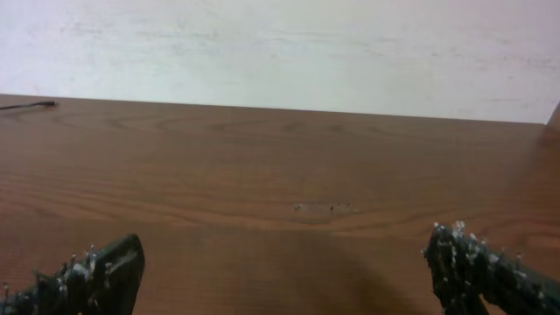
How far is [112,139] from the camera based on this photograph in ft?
1.548

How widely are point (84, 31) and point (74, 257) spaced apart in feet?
1.513

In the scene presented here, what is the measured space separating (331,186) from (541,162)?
380 millimetres

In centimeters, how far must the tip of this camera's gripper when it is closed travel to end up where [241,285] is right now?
19.2

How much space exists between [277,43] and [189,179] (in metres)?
0.303

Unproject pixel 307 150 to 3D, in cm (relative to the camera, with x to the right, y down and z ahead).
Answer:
(5.0, -1.0, 47.4)

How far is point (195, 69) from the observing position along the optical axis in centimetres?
56.2

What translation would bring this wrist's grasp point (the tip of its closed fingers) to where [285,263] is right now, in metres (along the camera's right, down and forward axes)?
(0.009, 0.074, 0.192)

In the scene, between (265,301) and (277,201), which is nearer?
(265,301)

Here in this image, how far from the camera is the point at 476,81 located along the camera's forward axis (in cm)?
53.9

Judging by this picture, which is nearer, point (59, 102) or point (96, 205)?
point (96, 205)

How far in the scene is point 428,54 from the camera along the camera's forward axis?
1.707 ft

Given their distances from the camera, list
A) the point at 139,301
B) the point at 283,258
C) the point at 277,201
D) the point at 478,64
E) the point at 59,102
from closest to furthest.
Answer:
the point at 139,301
the point at 283,258
the point at 277,201
the point at 478,64
the point at 59,102

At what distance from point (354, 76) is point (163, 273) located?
465 mm

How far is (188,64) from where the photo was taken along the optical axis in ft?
1.830

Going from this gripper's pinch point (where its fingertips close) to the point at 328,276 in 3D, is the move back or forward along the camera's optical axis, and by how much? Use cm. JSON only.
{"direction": "forward", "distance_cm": 18.1}

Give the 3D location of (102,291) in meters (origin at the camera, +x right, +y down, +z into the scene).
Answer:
(-0.047, 0.036, 0.075)

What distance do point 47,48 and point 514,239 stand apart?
32.64 inches

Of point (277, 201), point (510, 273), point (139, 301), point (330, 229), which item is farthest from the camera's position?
point (277, 201)

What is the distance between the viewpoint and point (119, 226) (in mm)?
316

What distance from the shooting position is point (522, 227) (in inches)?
13.56

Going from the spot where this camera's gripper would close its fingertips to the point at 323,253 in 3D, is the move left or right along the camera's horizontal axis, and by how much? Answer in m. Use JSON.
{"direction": "right", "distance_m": 0.049}

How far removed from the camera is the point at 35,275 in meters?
0.260

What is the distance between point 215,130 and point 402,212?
1.092 feet

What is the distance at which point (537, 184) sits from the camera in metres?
0.421

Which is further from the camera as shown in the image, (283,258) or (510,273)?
(283,258)

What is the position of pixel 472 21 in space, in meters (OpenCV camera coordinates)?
(0.340, -0.235, 0.489)
